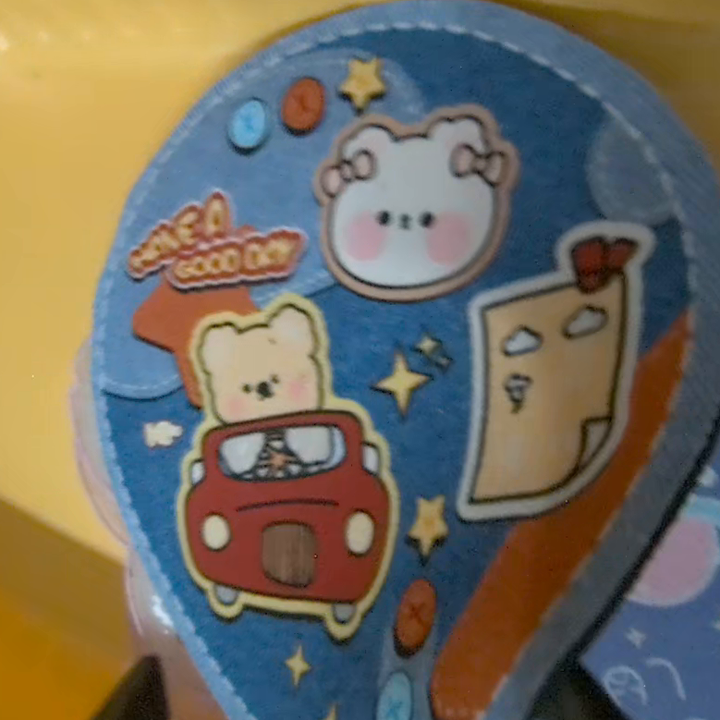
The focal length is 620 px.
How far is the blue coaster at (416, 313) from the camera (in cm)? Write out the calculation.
True span ~ 17.7 cm
Edge pixels: (196, 659), (605, 54)
Apparent span = sqrt((605 - 196)**2 + (659 - 54)**2) = 730 px
Distance = focal length * true span / apparent span = 620 * 17.7 / 730 = 15.0 cm
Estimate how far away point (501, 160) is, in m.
0.141
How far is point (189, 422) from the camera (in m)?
0.180
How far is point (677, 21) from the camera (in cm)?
13.7
